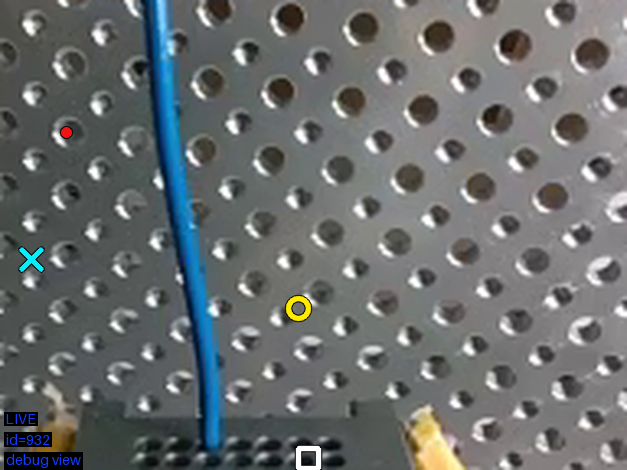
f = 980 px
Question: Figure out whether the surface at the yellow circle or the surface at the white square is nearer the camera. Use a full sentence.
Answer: From the camera's viewpoint, the closer of the surface at the white square and the surface at the yellow circle is the surface at the white square.

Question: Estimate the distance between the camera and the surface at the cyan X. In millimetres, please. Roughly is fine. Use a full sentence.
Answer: The camera's distance to the surface at the cyan X comes out to 305 millimeters.

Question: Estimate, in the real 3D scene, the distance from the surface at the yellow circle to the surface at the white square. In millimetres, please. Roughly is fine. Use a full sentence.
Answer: Going straight from the surface at the yellow circle to the surface at the white square covers 191 millimeters.

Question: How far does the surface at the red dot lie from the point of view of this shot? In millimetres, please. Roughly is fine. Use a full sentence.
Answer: The picture puts the surface at the red dot at a depth of 292 millimeters.

